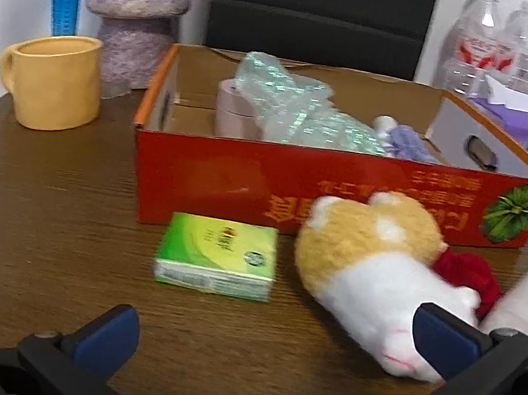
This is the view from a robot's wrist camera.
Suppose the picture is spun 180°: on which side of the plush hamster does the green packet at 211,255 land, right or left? right
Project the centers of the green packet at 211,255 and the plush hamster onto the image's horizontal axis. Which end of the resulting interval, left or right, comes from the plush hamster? right
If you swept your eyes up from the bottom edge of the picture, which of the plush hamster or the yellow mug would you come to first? the plush hamster
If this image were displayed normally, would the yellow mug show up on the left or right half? left
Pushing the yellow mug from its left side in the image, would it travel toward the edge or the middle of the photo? the middle
